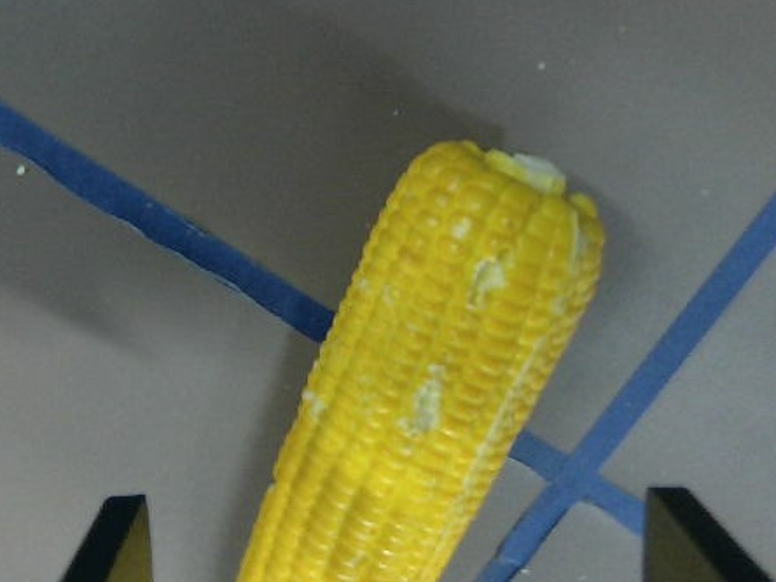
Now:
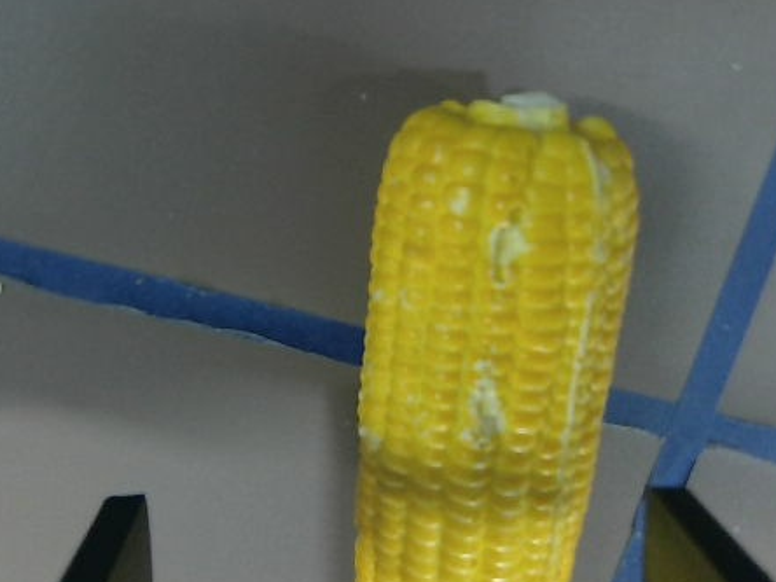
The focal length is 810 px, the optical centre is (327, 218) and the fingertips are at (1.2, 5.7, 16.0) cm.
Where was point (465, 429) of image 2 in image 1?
[403, 417]
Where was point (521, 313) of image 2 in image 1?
[481, 335]
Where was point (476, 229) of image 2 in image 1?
[467, 255]
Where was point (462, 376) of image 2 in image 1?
[415, 372]
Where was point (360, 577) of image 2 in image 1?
[264, 520]
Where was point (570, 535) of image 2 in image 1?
[456, 534]
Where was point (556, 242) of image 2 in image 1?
[528, 286]
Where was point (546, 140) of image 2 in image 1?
[545, 201]
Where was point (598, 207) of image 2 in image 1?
[570, 269]
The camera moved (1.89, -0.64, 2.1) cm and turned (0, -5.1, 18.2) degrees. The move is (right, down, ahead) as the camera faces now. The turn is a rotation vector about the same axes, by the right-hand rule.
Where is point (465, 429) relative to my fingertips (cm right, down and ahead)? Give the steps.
Match in image 1: (403, 417)
Lens distortion: small
With the camera's turn undone = (403, 417) rotated by (0, 5.1, -18.2) degrees = (535, 374)
Parallax in x = 535 - 465 = 70 px
Pixels from centre = 535 - 327 = 208 px
Depth = (focal length * move right - pixels from centre * move ahead) / parallax = (810 * 1.89 - 208 * 2.1) / 70 = (1530.9 - 436.8) / 70 = 1094.1 / 70 = 15.6 cm
Right of the camera = (x - centre x) * depth / focal length = (465 - 327) * 15.6 / 810 = 2.7 cm
Down from the camera = (y - centre y) * depth / focal length = (429 - 218) * 15.6 / 810 = 4.1 cm
From the fingertips = (right, down, depth) - fingertips = (2.7, 4.1, 15.6) - (1.2, 5.7, 16.0) = (1.5, -1.6, -0.4) cm
Would the fingertips close on that exact spot? maybe
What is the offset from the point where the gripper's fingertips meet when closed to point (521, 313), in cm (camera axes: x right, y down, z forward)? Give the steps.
Match in image 1: (481, 335)
Lens distortion: small
With the camera's turn undone = (481, 335) rotated by (0, 5.1, -18.2) degrees = (586, 271)
Parallax in x = 586 - 521 = 65 px
Pixels from centre = 586 - 327 = 259 px
Depth = (focal length * move right - pixels from centre * move ahead) / parallax = (810 * 1.89 - 259 * 2.1) / 65 = (1530.9 - 543.9) / 65 = 987 / 65 = 15.2 cm
Right of the camera = (x - centre x) * depth / focal length = (521 - 327) * 15.2 / 810 = 3.6 cm
Down from the camera = (y - centre y) * depth / focal length = (313 - 218) * 15.2 / 810 = 1.8 cm
From the fingertips = (right, down, depth) - fingertips = (3.6, 1.8, 15.2) - (1.2, 5.7, 16.0) = (2.4, -3.9, -0.8) cm
Would the fingertips close on that exact spot? no
